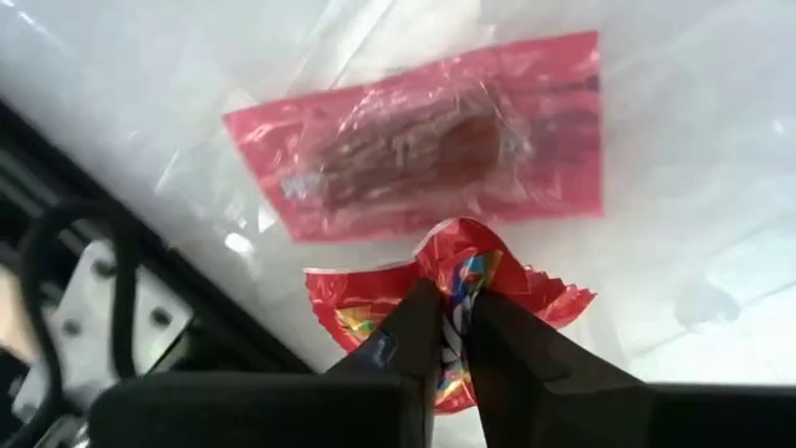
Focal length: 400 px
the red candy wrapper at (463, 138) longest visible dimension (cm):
11.7
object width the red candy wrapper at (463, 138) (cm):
4.9
